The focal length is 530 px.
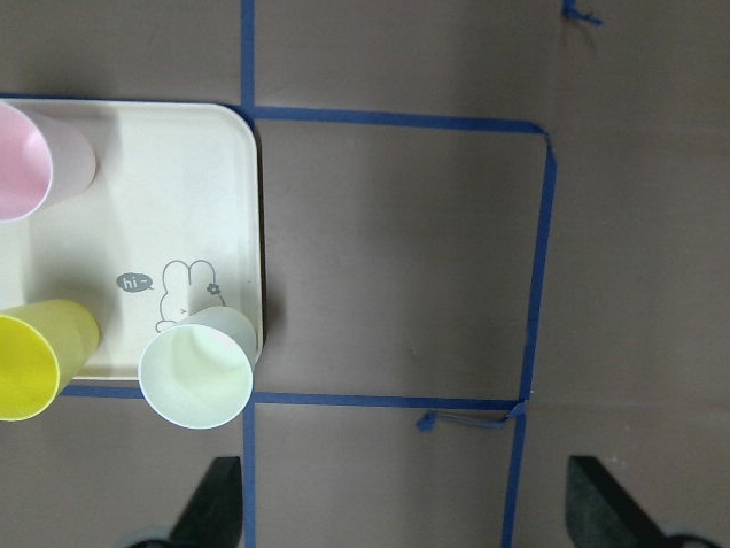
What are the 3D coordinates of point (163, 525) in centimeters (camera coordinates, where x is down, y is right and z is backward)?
(23.1, -18.5, -48.7)

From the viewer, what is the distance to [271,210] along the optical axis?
16.85 inches

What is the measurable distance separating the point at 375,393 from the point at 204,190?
22.2 centimetres

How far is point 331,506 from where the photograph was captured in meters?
0.49

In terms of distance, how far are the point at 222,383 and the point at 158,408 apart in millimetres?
68

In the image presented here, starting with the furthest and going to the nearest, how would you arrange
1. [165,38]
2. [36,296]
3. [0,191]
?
[36,296], [165,38], [0,191]

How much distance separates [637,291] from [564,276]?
0.07 metres

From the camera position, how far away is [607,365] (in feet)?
1.53

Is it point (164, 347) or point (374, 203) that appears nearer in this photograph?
point (164, 347)

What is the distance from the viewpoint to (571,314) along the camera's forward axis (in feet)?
1.49

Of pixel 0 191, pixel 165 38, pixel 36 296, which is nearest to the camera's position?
pixel 0 191

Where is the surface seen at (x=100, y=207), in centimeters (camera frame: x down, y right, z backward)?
(-5.3, -20.9, -42.2)

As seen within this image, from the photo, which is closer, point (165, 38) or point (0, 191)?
point (0, 191)

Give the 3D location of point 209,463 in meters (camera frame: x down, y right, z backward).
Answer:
(0.169, -0.139, -0.476)

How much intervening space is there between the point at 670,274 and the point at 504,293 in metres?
0.14

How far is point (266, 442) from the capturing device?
0.47 meters

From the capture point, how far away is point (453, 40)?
0.40 metres

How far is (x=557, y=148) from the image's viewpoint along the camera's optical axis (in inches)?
16.64

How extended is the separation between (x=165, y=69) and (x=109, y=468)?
0.34 meters

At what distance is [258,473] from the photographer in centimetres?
47.9

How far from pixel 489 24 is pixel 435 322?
0.24m

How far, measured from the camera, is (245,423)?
469 mm
